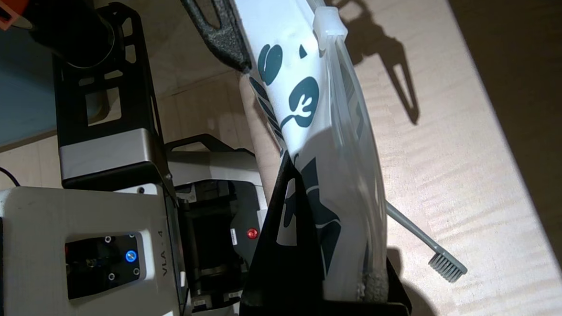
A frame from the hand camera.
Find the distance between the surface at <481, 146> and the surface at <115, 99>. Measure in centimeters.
50.5 centimeters.
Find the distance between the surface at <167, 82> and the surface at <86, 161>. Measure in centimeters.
82.3 centimeters.
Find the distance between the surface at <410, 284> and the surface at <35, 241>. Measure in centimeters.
29.3 centimeters.
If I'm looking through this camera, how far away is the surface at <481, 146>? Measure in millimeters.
258 millimeters.
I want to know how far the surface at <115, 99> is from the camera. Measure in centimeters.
50.1 centimeters.
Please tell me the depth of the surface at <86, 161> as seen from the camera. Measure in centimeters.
46.3 centimeters.
